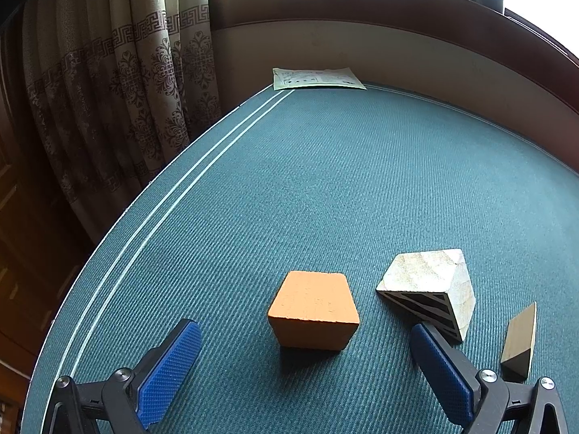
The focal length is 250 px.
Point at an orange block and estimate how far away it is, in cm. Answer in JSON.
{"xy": [311, 313], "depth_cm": 8.5}
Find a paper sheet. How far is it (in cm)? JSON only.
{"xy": [282, 78], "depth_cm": 34.3}
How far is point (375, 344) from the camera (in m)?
0.11
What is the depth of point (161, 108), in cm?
41.4
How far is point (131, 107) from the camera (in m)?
0.40
